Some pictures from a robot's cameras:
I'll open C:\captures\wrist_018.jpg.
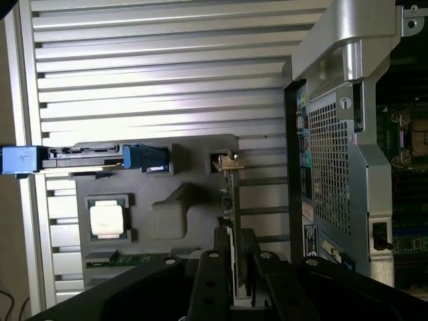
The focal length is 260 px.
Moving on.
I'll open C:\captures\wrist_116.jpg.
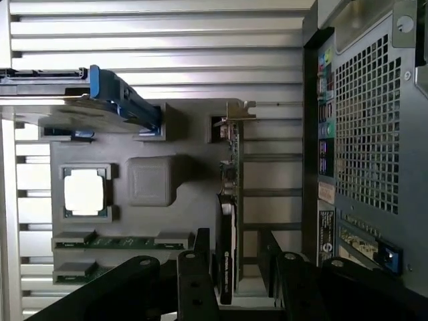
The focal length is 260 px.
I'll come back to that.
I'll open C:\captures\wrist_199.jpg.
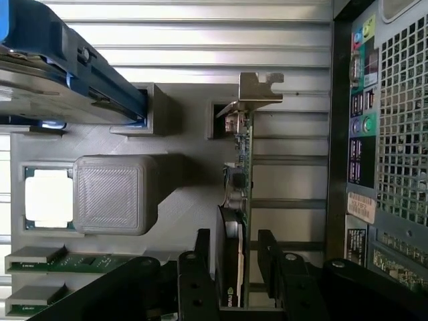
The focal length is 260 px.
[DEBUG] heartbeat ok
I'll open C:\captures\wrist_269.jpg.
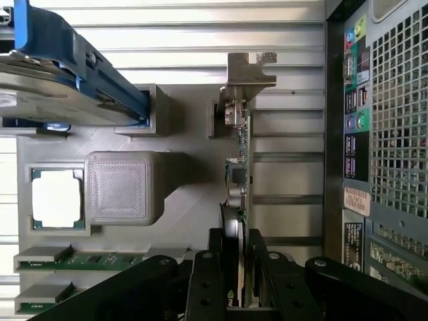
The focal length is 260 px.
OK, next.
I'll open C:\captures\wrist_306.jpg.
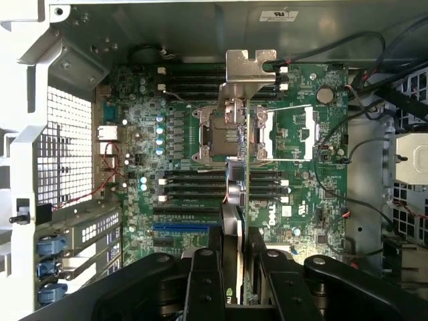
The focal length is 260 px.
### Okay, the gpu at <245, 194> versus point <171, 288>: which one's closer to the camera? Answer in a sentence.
Between the gpu at <245, 194> and point <171, 288>, the one more in the foreground is point <171, 288>.

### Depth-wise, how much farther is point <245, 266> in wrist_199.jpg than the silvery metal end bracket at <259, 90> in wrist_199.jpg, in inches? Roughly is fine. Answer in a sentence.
The offset in depth of point <245, 266> in wrist_199.jpg relative to the silvery metal end bracket at <259, 90> in wrist_199.jpg is 2 inches.

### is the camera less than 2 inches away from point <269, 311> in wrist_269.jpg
No

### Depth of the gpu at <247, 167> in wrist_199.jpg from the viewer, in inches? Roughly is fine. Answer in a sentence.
Along the camera's viewing axis, the gpu at <247, 167> in wrist_199.jpg is 6 inches out.

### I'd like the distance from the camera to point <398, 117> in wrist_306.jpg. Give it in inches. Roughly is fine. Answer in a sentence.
The range from the camera to point <398, 117> in wrist_306.jpg is 12 inches.

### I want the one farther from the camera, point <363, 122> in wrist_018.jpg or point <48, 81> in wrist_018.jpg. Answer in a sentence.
Of point <363, 122> in wrist_018.jpg and point <48, 81> in wrist_018.jpg, the more remote from the camera is point <48, 81> in wrist_018.jpg.

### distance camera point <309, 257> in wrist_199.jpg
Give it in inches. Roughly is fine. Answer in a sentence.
From the lens, point <309, 257> in wrist_199.jpg is about 9 inches away.

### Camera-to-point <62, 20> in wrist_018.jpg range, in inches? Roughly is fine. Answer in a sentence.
The distance between the camera and point <62, 20> in wrist_018.jpg comes out to 14 inches.

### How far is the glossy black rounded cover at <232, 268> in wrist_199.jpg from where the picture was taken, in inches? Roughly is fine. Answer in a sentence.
The glossy black rounded cover at <232, 268> in wrist_199.jpg lies at roughly 6 inches from the camera.

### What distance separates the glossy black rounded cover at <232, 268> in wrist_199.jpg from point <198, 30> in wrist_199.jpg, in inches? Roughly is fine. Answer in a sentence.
The glossy black rounded cover at <232, 268> in wrist_199.jpg and point <198, 30> in wrist_199.jpg sit about 8 inches from each other.

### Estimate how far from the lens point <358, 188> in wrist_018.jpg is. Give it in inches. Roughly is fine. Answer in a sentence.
The scene depth at point <358, 188> in wrist_018.jpg is 8 inches.

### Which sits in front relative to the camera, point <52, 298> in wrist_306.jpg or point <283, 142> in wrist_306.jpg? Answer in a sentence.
Between point <52, 298> in wrist_306.jpg and point <283, 142> in wrist_306.jpg, the one that comes first in depth is point <52, 298> in wrist_306.jpg.

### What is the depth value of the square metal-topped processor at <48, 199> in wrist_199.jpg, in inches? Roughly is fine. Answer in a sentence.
The depth of the square metal-topped processor at <48, 199> in wrist_199.jpg is 9 inches.

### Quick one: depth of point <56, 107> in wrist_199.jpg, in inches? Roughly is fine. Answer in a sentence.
Point <56, 107> in wrist_199.jpg is at a depth of 6 inches.

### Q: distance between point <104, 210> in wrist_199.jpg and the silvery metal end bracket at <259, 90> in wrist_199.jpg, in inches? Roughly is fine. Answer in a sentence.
The silvery metal end bracket at <259, 90> in wrist_199.jpg lies at a distance from point <104, 210> in wrist_199.jpg of about 3 inches.

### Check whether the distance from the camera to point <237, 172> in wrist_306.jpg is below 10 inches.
Yes

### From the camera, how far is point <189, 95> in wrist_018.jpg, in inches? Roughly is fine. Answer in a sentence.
Along the camera's viewing axis, point <189, 95> in wrist_018.jpg is 14 inches out.

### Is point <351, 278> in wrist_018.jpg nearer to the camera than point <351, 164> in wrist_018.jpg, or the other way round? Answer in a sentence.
Checking point <351, 164> in wrist_018.jpg against point <351, 278> in wrist_018.jpg, the one with less depth is point <351, 278> in wrist_018.jpg.

